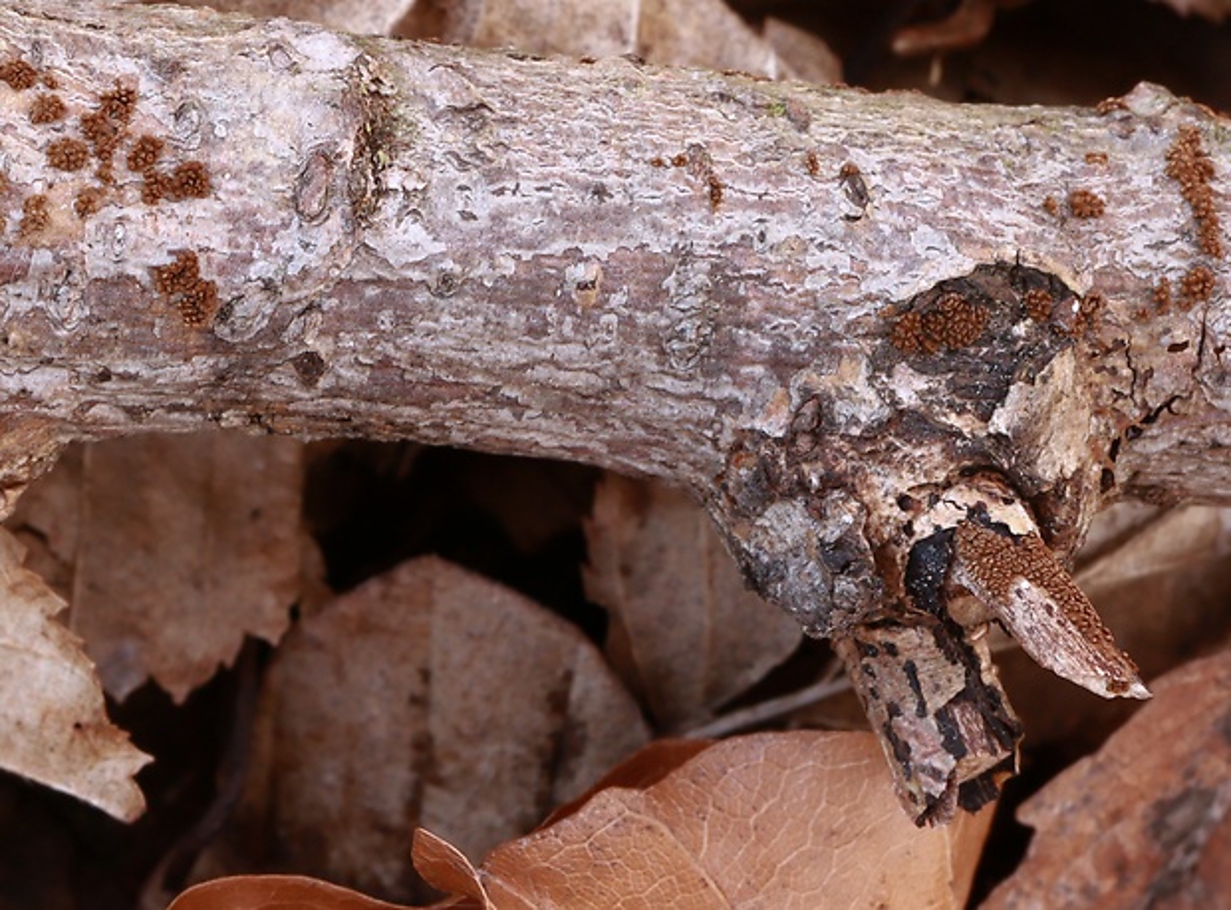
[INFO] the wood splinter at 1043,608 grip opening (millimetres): 6
